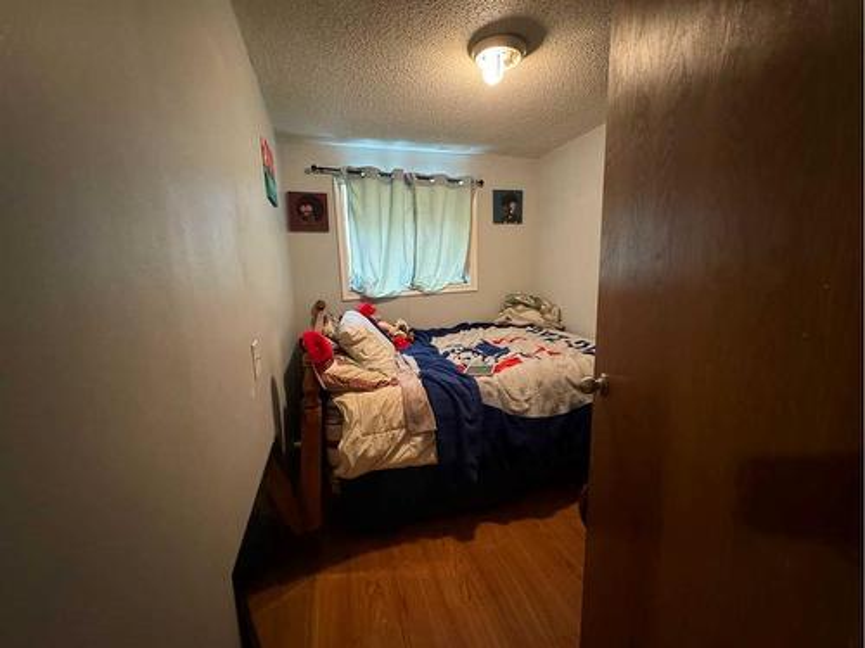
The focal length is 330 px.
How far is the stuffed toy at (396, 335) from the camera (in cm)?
262.9
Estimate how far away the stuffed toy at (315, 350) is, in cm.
154.6
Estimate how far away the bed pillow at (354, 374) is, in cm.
157.8
